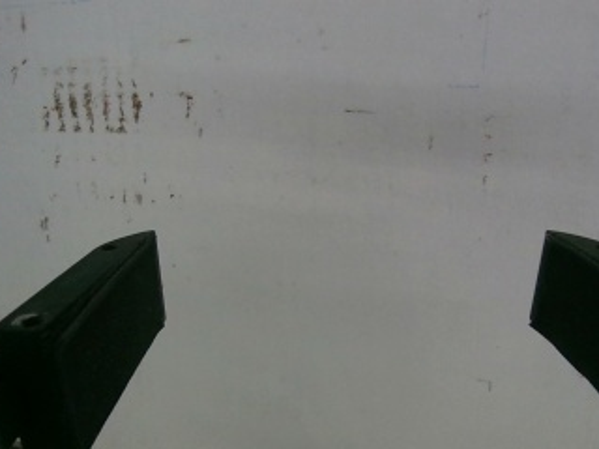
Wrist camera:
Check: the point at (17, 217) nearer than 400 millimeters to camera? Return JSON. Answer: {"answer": true}
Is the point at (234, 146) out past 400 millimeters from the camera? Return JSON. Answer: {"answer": false}
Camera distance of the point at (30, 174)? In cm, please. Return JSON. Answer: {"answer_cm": 26.6}
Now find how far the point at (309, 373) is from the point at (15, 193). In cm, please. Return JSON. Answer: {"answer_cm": 22.4}
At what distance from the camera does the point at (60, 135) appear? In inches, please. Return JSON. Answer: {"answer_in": 10.1}
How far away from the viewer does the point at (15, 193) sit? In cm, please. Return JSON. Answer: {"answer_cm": 27.1}
